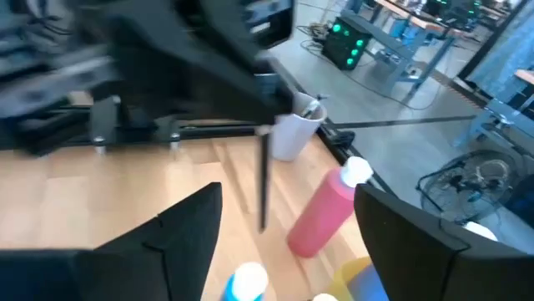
Q: Estimate the distance between the camera and the pink bottle.
A: 0.307 metres
Q: Could you tell me whether the pink bottle would fit into a gap 0.06 metres wide? Write 1 for yes and 0 for no.
A: 1
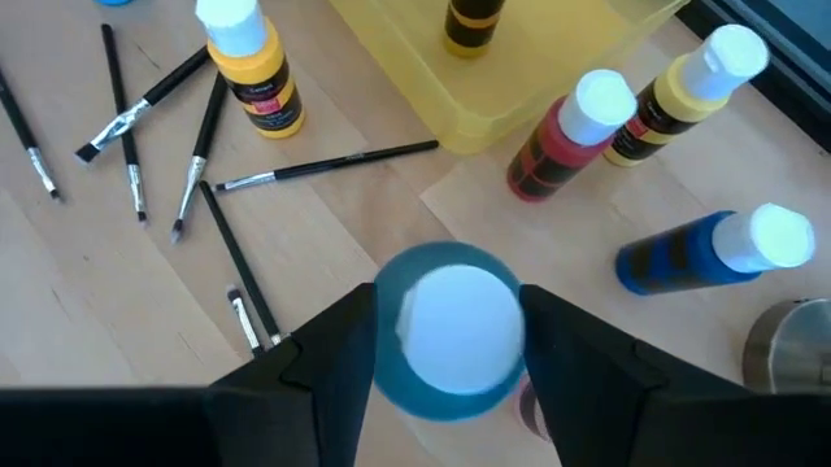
Q: Estimate the distance between the camera and the blue small bottle at (x=722, y=248).
A: 0.184 metres
Q: Could you tell me whether the small yellow paint bottle at (x=688, y=92) would fit into a gap 0.02 metres wide? Write 1 for yes and 0 for no.
A: 0
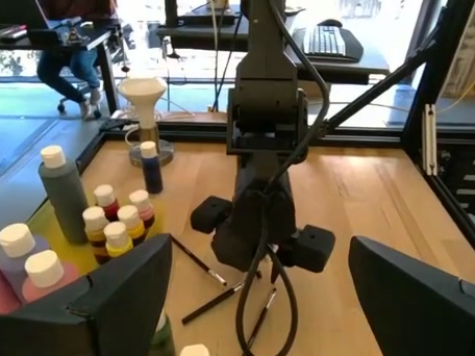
Q: Estimate the distance between the camera and the tall grey squeeze bottle at (x=59, y=173).
A: 0.461 metres
Q: Could you tell me whether the tall grey squeeze bottle at (x=59, y=173) would fit into a gap 0.068 metres wide? Write 1 for yes and 0 for no.
A: 1
